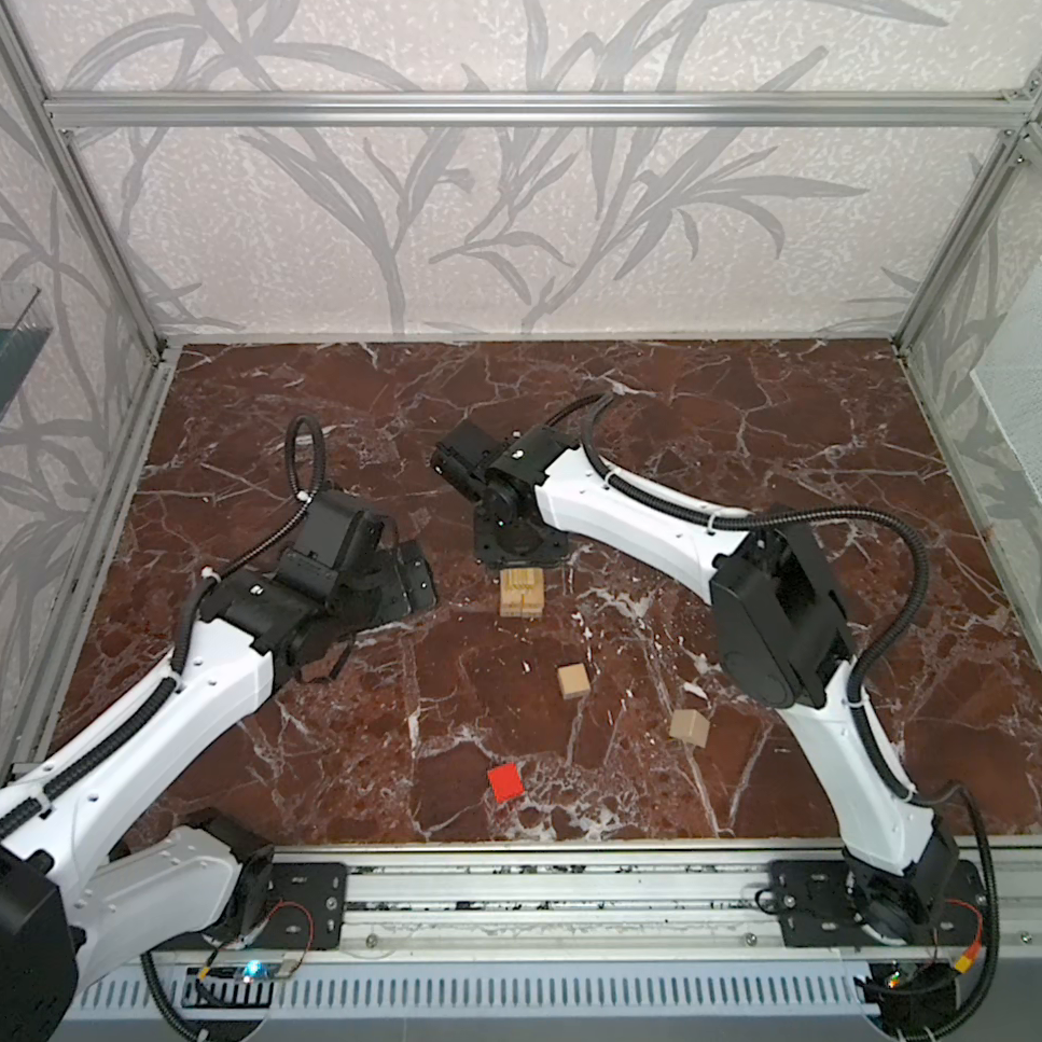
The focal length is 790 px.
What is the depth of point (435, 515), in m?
1.037
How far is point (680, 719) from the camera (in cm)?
86.8
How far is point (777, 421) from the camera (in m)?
1.154
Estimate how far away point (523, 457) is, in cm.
70.2
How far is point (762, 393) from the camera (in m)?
1.179
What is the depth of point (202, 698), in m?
0.510
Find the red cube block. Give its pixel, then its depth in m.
(506, 783), 0.819 m
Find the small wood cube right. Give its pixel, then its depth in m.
(690, 724), 0.850 m
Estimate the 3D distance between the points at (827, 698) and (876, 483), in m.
0.569
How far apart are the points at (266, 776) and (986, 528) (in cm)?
96.7
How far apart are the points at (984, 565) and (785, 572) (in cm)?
55.0
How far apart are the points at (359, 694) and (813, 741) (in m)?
0.487
